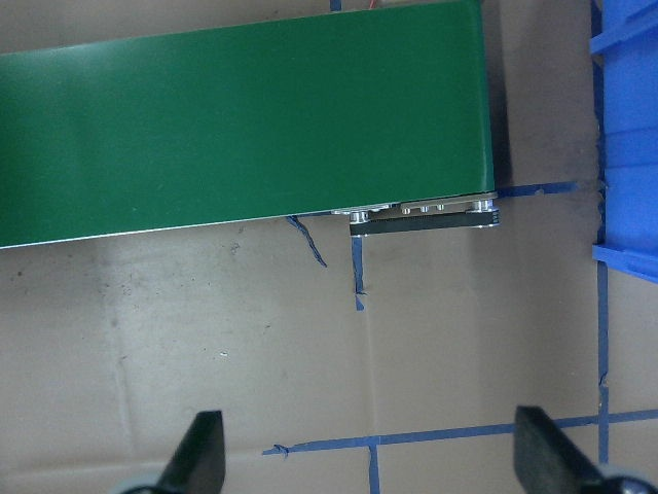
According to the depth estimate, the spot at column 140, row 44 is 0.372 meters from the camera.
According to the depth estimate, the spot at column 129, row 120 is 0.381 meters from the camera.
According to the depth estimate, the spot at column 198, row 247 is 0.462 meters from the camera.
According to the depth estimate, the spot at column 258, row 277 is 0.466 meters from the camera.
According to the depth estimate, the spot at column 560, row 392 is 0.482 meters from the camera.
